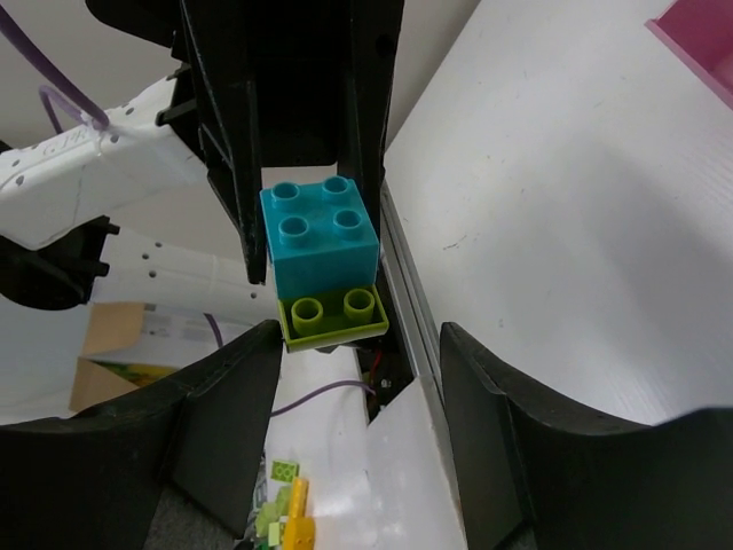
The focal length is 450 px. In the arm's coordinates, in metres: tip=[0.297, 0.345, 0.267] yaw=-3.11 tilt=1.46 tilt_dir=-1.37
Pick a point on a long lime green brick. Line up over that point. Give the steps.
Long lime green brick: at (335, 317)
Going straight down, the gripper lands at: (358, 329)
Error right in the image ≈ 0.005 m (as if seen from straight overhead; perspective puts the point's pixel left of the landing spot)
Error up in the image ≈ 0.000 m
Image right, in the arm's axes = (cos(yaw), sin(yaw)) = (cos(-3.11), sin(-3.11)) = (-1.000, -0.032)
Image up, in the arm's axes = (-sin(yaw), cos(yaw)) = (0.032, -1.000)
Move = error right × image right + error up × image up = 0.005 × (-1.000, -0.032) + 0.000 × (0.032, -1.000) = (-0.005, 0.000) m
Target = tip + move = (0.297, 0.345) + (-0.005, 0.000) = (0.292, 0.345) m
Distance to move = √((-0.005)² + 0.000²) = 0.005 m
Already lined up (within 0.02 m)? 0.005 < 0.02, so yes
